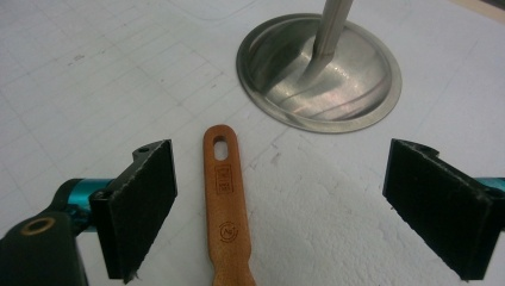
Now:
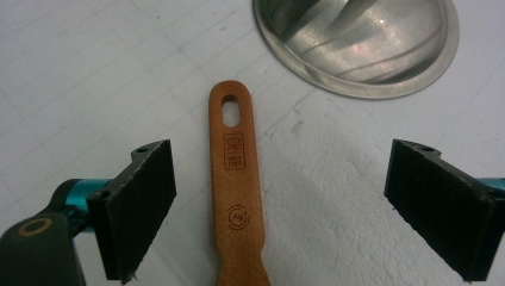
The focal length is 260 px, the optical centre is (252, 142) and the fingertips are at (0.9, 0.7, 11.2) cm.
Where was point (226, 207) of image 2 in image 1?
[218, 224]
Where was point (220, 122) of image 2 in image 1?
[213, 157]
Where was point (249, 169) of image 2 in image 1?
[236, 193]
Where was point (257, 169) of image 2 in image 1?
[244, 194]
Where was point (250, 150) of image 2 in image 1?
[237, 178]
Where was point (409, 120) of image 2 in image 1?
[368, 148]
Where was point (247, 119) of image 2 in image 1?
[233, 154]
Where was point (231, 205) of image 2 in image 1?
[222, 222]
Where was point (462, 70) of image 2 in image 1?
[408, 107]
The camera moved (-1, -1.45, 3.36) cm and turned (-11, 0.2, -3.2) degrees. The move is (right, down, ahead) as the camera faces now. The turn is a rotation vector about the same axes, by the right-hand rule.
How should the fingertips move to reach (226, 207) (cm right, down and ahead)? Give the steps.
In image 1: (218, 224)
Lens distortion: small
With the camera's turn undone = (218, 224) rotated by (11, -0.2, 3.2) degrees = (215, 170)
Shift in y = 170 − 207 = -37 px
Pixels from centre = 170 − 142 = 28 px
Depth = (focal length × move down − pixels from centre × move ahead) / shift = (260 × (-1.45) − 28 × 3.36) / (-37) = (-377 − 94.08) / (-37) = -471.08 / (-37) = 12.7 cm
Right of the camera = (x − centre x) × depth / focal length = (226 − 252) × 12.7 / 260 = -1.3 cm
Down from the camera = (y − centre y) × depth / focal length = (207 − 142) × 12.7 / 260 = 3.2 cm
Offset = (right, down, depth) − fingertips = (-1.3, 3.2, 12.7) − (0.9, 0.7, 11.2) = (-2.2, 2.5, 1.5) cm
Between the fingers? no
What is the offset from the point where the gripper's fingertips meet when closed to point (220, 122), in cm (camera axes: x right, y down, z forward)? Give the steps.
In image 1: (213, 157)
Lens distortion: small
With the camera's turn undone = (213, 157) rotated by (11, -0.2, 3.2) degrees = (212, 105)
Shift in y = 105 − 122 = -17 px
Pixels from centre = 105 − 142 = -37 px
Depth = (focal length × move down − pixels from centre × move ahead) / shift = (260 × (-1.45) − (-37) × 3.36) / (-17) = (-377 − (-124.32)) / (-17) = -252.68 / (-17) = 14.9 cm
Right of the camera = (x − centre x) × depth / focal length = (220 − 252) × 14.9 / 260 = -1.8 cm
Down from the camera = (y − centre y) × depth / focal length = (122 − 142) × 14.9 / 260 = -1.1 cm
Offset = (right, down, depth) − fingertips = (-1.8, -1.1, 14.9) − (0.9, 0.7, 11.2) = (-2.7, -1.8, 3.7) cm
Between the fingers? no
